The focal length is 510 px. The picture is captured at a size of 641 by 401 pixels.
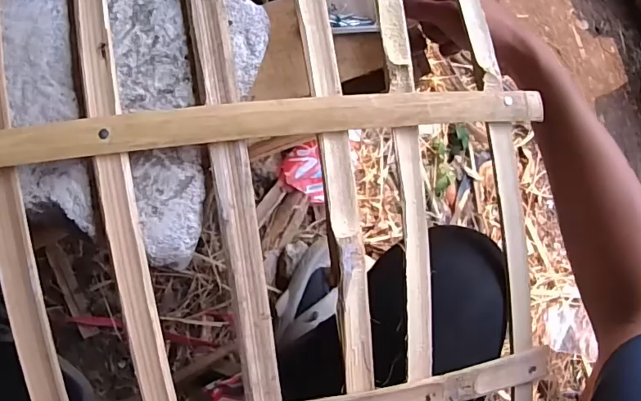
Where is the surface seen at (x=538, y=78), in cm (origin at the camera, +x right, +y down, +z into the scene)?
(18.1, -9.7, 37.6)

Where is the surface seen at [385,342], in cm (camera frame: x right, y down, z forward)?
(4.7, 9.7, 33.7)

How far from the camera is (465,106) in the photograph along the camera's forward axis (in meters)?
0.353

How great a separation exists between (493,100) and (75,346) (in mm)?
639

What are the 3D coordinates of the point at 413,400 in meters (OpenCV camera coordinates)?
(0.070, 0.140, 0.334)

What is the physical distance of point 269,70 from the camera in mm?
431

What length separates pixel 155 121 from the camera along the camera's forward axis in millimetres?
288

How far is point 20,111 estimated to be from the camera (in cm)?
27.5

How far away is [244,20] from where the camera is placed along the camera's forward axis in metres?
0.325

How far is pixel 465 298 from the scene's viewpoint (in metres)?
0.371

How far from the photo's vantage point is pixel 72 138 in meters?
0.272

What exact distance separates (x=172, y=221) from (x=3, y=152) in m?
0.116

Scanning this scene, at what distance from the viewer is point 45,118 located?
11.04 inches

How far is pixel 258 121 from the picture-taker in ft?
1.009
